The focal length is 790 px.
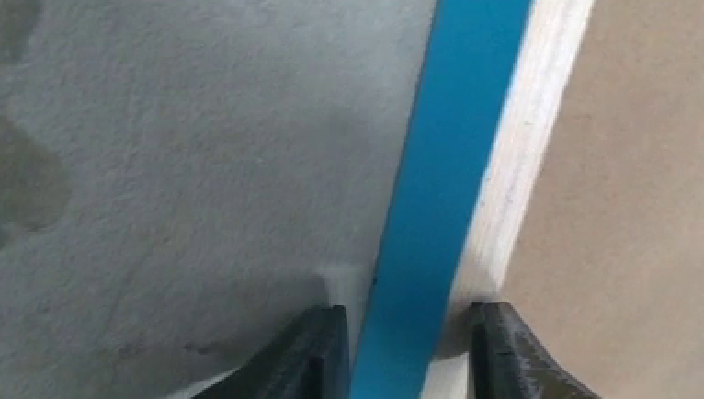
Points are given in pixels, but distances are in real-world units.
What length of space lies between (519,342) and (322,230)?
4.0cm

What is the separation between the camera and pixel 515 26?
0.410 feet

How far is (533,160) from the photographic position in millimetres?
145

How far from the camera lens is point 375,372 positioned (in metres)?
0.16

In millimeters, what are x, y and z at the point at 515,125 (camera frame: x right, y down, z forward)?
(29, -13, 136)

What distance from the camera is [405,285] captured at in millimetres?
151

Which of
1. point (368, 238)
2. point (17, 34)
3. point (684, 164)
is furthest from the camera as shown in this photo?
point (684, 164)

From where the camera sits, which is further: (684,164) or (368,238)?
(684,164)

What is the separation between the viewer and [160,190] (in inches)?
4.57

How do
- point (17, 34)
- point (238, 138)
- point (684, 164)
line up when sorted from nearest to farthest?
point (17, 34)
point (238, 138)
point (684, 164)

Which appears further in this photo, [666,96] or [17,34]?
[666,96]

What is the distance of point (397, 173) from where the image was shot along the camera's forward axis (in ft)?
0.47

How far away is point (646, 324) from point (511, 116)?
13.6 centimetres

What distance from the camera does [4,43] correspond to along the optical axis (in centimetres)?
9.4

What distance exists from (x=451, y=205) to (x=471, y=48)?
0.03m

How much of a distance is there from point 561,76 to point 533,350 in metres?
0.05

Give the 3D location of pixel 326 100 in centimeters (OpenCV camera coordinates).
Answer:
(-0.4, -1.5, 12.4)

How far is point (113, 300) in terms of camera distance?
0.12 m

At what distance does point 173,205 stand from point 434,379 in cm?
7.0

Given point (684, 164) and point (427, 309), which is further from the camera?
point (684, 164)

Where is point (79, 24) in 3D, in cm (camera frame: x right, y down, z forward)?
(-3.2, -2.1, 9.8)

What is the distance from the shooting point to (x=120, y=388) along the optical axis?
13.2cm
